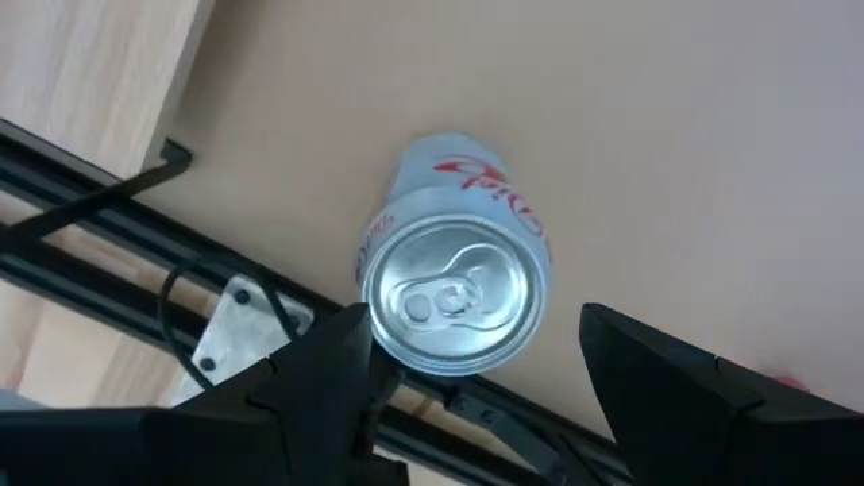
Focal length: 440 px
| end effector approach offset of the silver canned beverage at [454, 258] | 0.005 meters. |
